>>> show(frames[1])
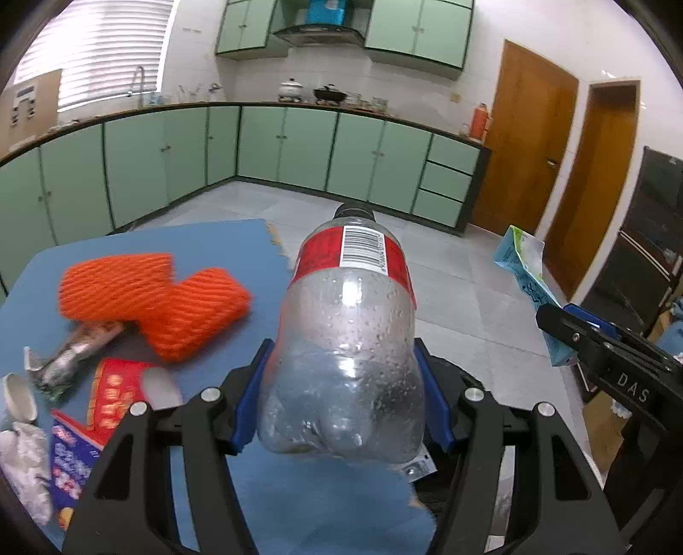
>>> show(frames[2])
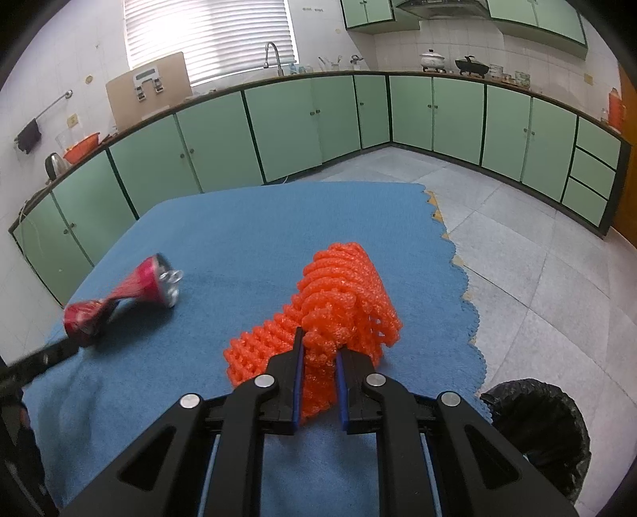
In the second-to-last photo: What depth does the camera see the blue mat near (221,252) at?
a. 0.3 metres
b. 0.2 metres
a

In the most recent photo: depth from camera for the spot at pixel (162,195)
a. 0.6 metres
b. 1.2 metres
b

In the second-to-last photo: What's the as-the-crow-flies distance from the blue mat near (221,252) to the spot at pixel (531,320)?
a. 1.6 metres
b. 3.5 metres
a

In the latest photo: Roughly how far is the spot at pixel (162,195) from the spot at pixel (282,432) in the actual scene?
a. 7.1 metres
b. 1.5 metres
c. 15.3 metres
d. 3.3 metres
b

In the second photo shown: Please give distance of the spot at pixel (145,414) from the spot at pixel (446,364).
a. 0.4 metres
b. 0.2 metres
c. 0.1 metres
b

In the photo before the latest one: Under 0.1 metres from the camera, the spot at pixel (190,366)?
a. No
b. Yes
a

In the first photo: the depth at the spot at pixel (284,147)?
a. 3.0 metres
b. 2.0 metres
b

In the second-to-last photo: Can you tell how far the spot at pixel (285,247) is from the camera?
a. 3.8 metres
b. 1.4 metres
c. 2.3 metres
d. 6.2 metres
b

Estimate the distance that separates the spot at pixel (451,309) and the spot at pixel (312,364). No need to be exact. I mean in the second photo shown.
0.1 metres

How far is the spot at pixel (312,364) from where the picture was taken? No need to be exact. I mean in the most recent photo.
0.1 metres

